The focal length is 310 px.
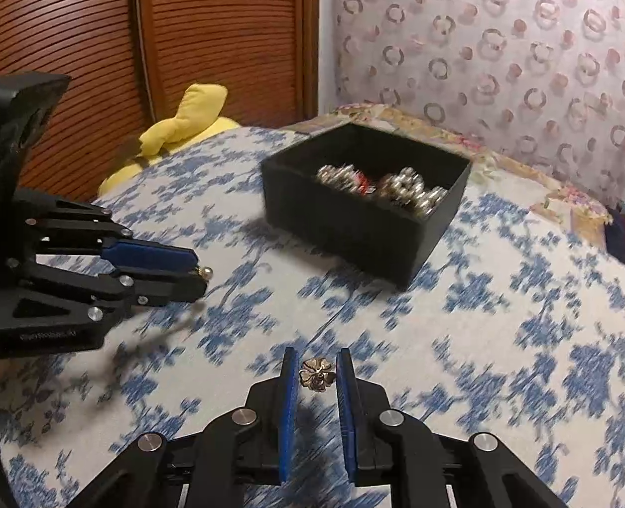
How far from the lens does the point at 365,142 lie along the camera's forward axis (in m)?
0.285

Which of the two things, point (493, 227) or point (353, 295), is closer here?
point (353, 295)

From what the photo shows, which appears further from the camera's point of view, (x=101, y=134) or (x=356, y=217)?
(x=101, y=134)

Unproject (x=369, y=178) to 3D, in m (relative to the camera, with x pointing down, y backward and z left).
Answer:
(-0.076, -0.299, -0.057)

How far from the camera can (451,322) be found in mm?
175

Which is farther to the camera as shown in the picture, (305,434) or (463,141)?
(463,141)

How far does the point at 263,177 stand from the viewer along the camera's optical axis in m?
0.223

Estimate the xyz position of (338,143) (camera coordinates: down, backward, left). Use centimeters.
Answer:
(-10.7, -28.3, -2.5)

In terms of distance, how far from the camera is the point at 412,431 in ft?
0.220

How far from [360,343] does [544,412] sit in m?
0.122

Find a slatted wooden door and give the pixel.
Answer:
(70, 37)

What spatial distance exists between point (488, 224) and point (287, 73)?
119.5 centimetres

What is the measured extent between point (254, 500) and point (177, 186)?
0.311 metres

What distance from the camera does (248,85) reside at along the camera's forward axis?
1.015 meters

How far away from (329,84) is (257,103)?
1.282 metres

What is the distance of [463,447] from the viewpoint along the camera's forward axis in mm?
63

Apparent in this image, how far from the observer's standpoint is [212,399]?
0.141 metres

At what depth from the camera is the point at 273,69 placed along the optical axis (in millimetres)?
1078
